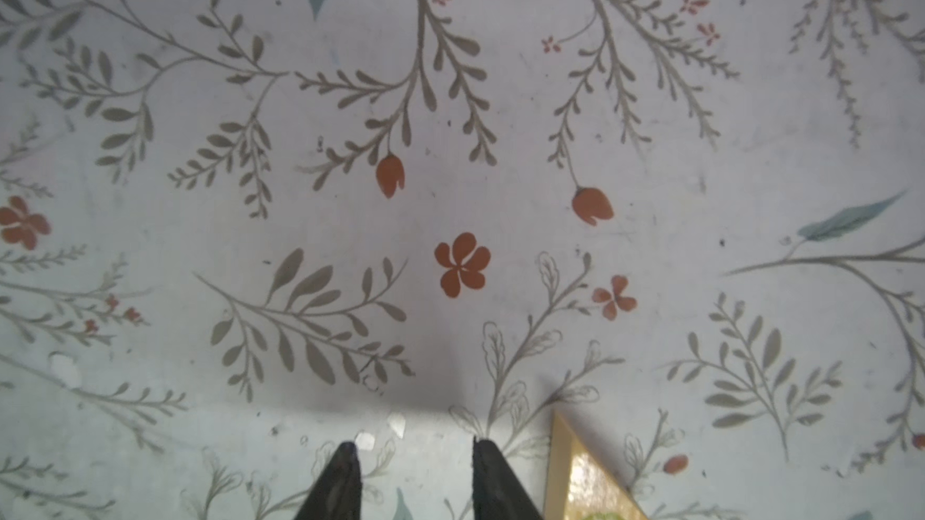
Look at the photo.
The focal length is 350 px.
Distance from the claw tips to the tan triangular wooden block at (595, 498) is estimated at 52mm.
